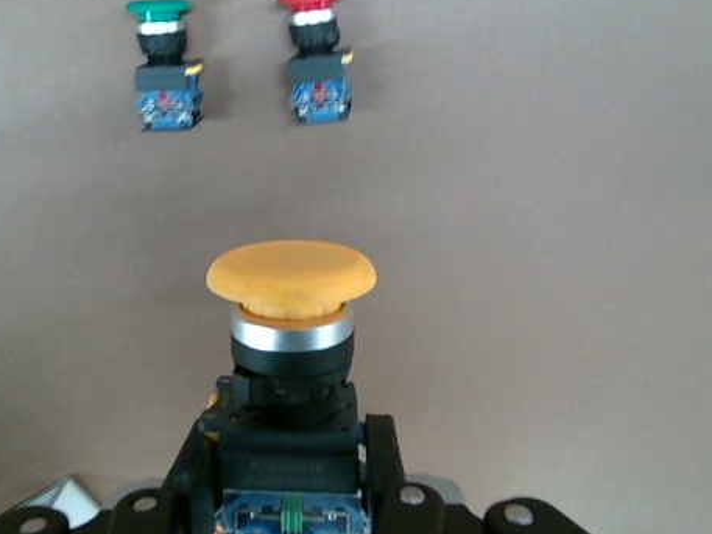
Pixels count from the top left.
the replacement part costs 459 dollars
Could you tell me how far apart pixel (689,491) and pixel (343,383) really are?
From pixel (689,491) to pixel (343,383) it is 47.3 centimeters.
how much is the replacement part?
the replacement part costs 459 dollars.
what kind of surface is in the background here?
it's a plain, greyish-beige surface.
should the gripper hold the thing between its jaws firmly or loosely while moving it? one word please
firmly
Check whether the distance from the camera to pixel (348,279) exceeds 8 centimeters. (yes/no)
yes
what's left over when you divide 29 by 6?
the remainder is 5.
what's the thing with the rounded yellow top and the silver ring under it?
a yellow push button
